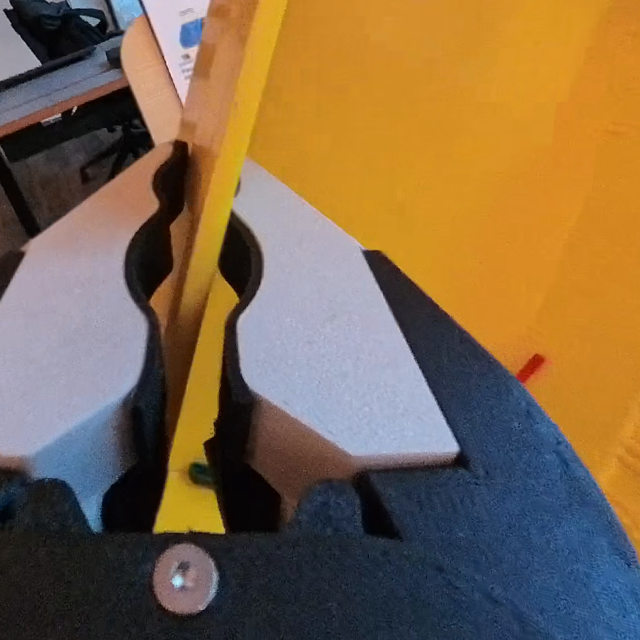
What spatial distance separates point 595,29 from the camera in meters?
0.23

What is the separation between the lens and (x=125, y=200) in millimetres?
100

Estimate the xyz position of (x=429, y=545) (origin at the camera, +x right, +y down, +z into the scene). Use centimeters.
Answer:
(0.9, 2.1, 6.6)

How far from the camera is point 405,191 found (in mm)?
221

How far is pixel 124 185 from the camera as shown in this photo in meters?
0.10

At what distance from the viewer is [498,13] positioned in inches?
8.04

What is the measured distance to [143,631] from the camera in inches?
2.05

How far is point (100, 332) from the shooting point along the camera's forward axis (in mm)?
77

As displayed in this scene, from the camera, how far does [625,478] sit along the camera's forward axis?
0.860 ft

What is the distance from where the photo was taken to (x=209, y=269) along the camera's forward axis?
0.339 feet

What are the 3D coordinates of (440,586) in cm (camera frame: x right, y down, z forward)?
(0.9, 2.2, 6.0)
